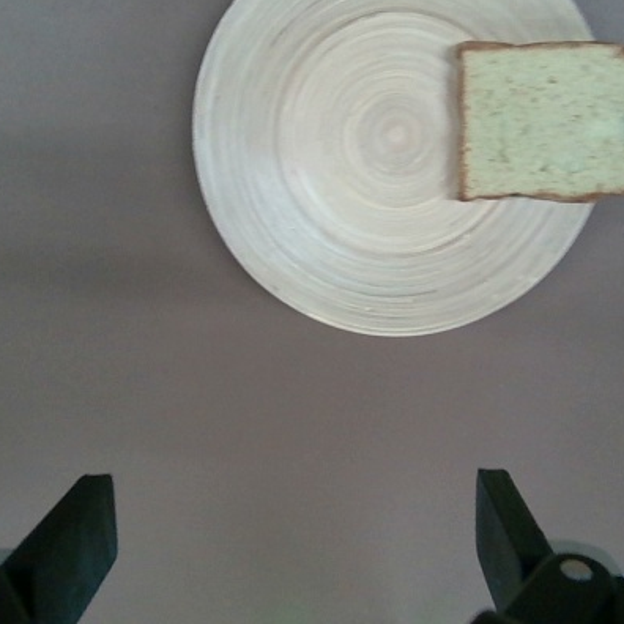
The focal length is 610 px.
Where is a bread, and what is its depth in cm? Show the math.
Location: (569, 118)
Opposite edges: (565, 43), (565, 200)
Size in the image = 200 − 43 = 157 px
Actual size ≈ 11.0 cm
Depth = focal length × actual size ÷ size in the image = 610 × 11.0 ÷ 157 = 42.7 cm
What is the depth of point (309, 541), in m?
0.584
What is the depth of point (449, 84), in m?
0.463
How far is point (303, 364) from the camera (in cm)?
53.7
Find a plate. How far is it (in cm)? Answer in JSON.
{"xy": [326, 104], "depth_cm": 46.5}
